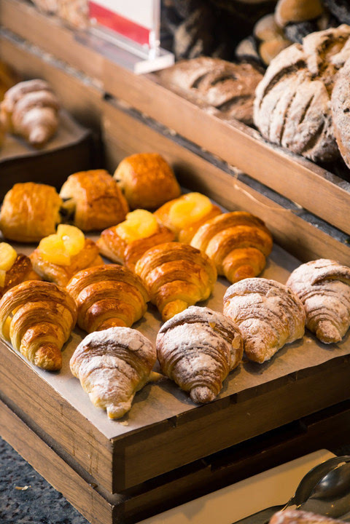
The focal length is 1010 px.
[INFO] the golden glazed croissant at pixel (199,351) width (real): 0.10 metres
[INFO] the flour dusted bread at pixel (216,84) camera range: 1.64 metres
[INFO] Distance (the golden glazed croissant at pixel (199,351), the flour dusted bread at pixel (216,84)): 0.59 metres
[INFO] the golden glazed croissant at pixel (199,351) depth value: 1.20 metres
